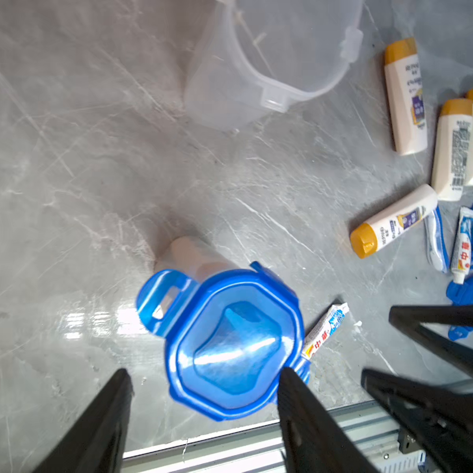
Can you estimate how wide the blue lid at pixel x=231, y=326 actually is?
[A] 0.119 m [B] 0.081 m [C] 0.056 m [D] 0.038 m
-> B
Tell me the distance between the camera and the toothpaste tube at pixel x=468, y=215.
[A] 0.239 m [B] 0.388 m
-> B
